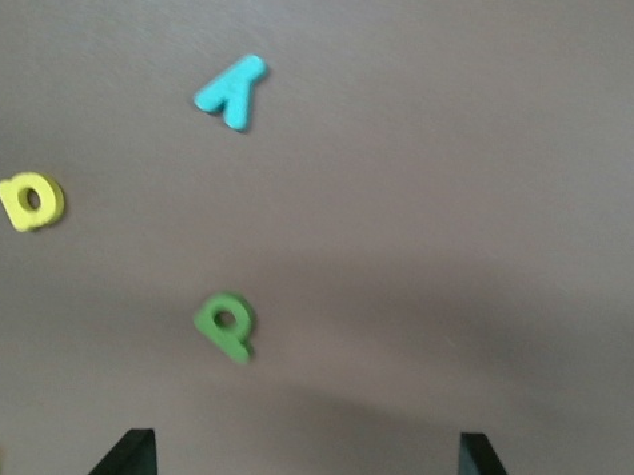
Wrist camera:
Along the viewing direction, how far away is pixel column 589, row 420?
A. 460 mm
B. 253 mm
Answer:
B
Please give distance of pixel column 182, row 75 from pixel column 441, row 454.
A. 227 mm
B. 148 mm
Answer:
A
is the camera less than 600 mm away from pixel column 182, row 75
A. No
B. Yes
Answer:
B
Less than 450 mm between the lens and pixel column 441, row 454?
A. Yes
B. No
Answer:
A
Distance of pixel column 475, row 235 from the lens?
A. 107 mm
B. 368 mm
C. 244 mm
D. 161 mm
Answer:
C
Depth reading at pixel column 575, row 70?
A. 328 mm
B. 229 mm
Answer:
B
Along the viewing direction, how far away is pixel column 88, row 262?
A. 89 mm
B. 259 mm
C. 127 mm
D. 181 mm
Answer:
B
What distance is pixel column 259, row 332 from the camera at?
A. 65 mm
B. 258 mm
C. 130 mm
Answer:
B
